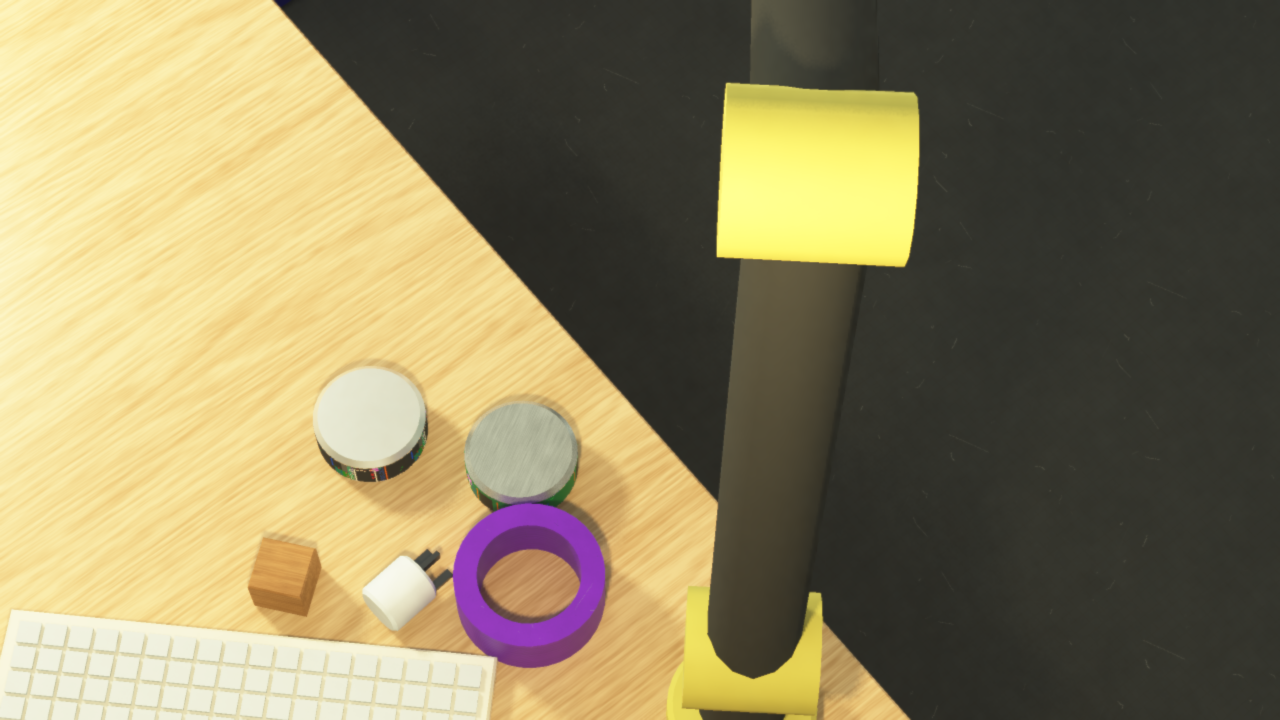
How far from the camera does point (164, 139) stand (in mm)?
1918

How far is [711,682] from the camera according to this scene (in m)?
1.54

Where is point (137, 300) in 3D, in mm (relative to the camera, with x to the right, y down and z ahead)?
(-395, -47, 1853)

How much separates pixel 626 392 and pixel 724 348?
12.6cm

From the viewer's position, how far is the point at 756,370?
48.01 inches

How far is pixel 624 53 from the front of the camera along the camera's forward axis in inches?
113.48

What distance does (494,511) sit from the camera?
5.814 ft

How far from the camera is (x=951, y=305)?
2.73 metres

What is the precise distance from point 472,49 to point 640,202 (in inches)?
11.67

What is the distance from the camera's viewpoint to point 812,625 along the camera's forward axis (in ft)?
5.05

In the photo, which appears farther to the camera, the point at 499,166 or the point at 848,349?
the point at 499,166

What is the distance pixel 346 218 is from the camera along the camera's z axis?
188.7cm

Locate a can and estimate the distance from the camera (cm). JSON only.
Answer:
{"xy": [370, 424], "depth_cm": 177.0}

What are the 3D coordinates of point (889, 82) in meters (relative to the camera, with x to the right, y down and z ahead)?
(0.303, -0.337, 2.868)

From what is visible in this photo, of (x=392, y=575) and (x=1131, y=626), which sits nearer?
(x=392, y=575)

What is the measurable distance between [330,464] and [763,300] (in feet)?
2.28

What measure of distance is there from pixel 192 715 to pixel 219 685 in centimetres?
2.8

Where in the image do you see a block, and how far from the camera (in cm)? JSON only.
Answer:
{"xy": [284, 577], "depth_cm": 171.0}
